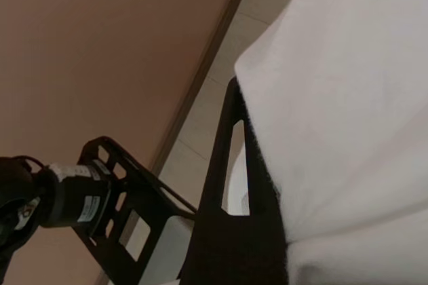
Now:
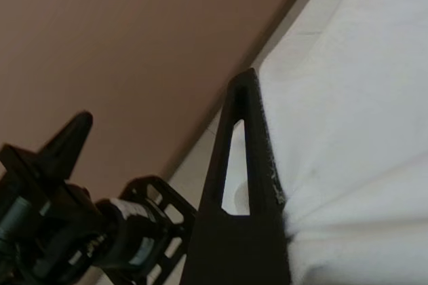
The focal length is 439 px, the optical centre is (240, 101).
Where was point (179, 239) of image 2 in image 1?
[124, 193]
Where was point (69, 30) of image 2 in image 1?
[27, 15]
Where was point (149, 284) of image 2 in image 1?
[107, 235]
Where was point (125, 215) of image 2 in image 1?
[60, 178]
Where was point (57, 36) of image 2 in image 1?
[17, 23]
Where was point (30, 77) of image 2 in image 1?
[5, 67]
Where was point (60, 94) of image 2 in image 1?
[39, 77]
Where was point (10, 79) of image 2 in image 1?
out of view
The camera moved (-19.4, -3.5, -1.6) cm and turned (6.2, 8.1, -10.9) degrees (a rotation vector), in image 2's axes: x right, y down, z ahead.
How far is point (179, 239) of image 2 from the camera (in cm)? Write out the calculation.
Same point in image 1: (124, 193)
Lens distortion: small
With the camera's turn undone = (124, 193) rotated by (-6.2, -8.1, 10.9) degrees = (29, 218)
Shift in x = 29 − 179 = -150 px
Pixels from centre = 29 − 240 = -211 px
Depth = (focal length × move right − pixels from centre × move ahead) / shift = (439 × (-19.4) − (-211) × (-1.6)) / (-150) = (-8516.6 − 337.6) / (-150) = -8854.2 / (-150) = 59.0 cm
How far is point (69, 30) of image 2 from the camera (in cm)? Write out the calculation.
Same point in image 1: (27, 15)
Lens distortion: small
With the camera's turn undone = (27, 15) rotated by (-6.2, -8.1, 10.9) degrees = (-32, 12)
Shift in x = -32 − 69 = -101 px
Pixels from centre = -32 − 240 = -272 px
Depth = (focal length × move right − pixels from centre × move ahead) / shift = (439 × (-19.4) − (-272) × (-1.6)) / (-101) = (-8516.6 − 435.2) / (-101) = -8951.8 / (-101) = 88.6 cm
